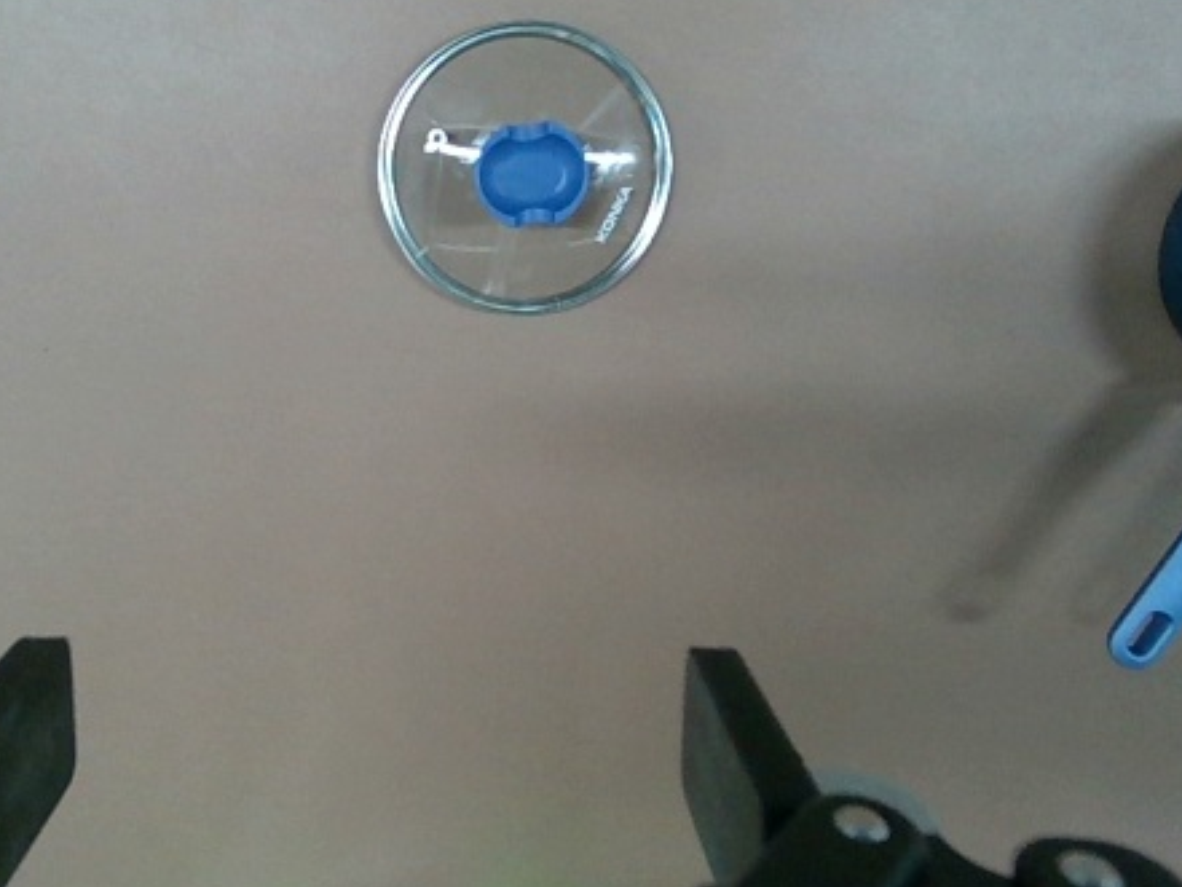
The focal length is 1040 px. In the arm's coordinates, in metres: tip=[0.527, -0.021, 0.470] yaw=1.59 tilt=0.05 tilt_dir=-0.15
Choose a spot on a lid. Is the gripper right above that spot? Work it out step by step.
Lid: pixel (523, 154)
Where the gripper would land: (435, 308)
Offset right in the picture ≈ 0.051 m
Offset up in the picture ≈ 0.091 m
Picture right, in the arm's axes = (cos(yaw), sin(yaw)) = (cos(1.59), sin(1.59)) = (-0.019, 1.000)
Picture up, in the arm's axes = (-sin(yaw), cos(yaw)) = (-1.000, -0.019)
Move = offset right × picture right + offset up × picture up = 0.051 × (-0.019, 1.000) + 0.091 × (-1.000, -0.019) = (-0.092, 0.049) m
New position = tip + move = (0.527, -0.021) + (-0.092, 0.049) = (0.435, 0.028) m
Distance to move = √((-0.092)² + 0.049²) = 0.104 m
Lined up (within 0.02 m)? 0.104 ≥ 0.02, so no
